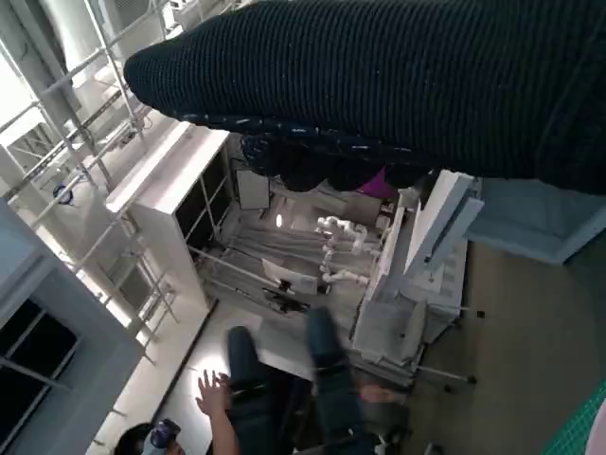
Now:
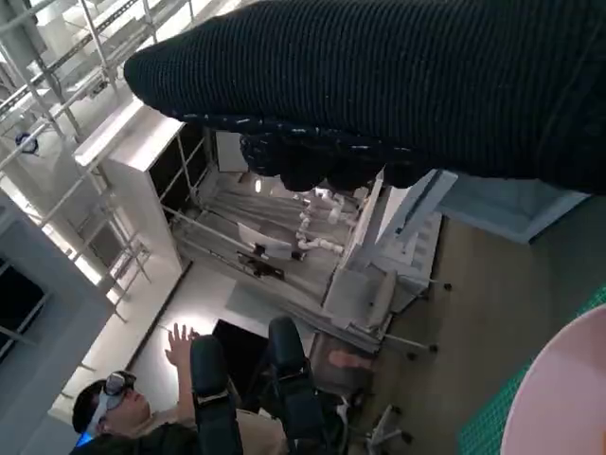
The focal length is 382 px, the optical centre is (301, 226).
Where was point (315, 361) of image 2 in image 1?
hidden
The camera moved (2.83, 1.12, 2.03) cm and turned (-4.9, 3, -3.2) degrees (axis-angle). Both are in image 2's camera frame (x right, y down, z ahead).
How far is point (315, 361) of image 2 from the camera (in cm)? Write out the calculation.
In image 1: hidden, so can't triangulate
Depth ~ 413.7 cm
